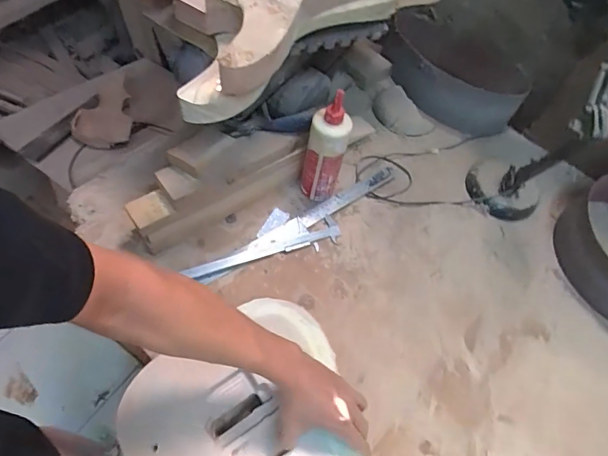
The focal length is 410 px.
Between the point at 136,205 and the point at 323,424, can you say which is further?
the point at 136,205

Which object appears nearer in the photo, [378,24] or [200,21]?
[200,21]

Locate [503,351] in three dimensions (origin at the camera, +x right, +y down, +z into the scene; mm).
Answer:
(323, 202, 677)

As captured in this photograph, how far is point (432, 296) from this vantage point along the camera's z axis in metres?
0.728

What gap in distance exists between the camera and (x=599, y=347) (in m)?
0.697

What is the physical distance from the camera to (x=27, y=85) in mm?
1321

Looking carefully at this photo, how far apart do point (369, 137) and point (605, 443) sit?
65.4 centimetres

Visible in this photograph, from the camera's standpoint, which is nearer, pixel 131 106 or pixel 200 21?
pixel 200 21

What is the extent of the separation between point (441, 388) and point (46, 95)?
145.4 cm

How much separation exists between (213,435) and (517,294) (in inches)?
22.03

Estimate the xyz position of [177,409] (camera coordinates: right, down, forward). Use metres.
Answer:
(-0.171, 0.244, 0.544)

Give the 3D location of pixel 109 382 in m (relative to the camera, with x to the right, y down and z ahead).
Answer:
(-0.552, 0.436, 1.143)

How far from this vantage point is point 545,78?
951 mm

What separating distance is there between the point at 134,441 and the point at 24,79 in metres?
1.296

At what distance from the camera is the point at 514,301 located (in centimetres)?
73.4

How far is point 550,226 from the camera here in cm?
83.1

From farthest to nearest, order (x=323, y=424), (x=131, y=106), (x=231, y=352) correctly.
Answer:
(x=131, y=106), (x=323, y=424), (x=231, y=352)

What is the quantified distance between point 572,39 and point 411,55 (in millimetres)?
319

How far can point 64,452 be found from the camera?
492 millimetres

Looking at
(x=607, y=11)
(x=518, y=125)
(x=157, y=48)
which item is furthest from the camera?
(x=157, y=48)

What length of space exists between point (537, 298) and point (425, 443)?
1.091 ft

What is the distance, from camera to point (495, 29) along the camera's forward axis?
96.3cm

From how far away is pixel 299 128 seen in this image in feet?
2.362
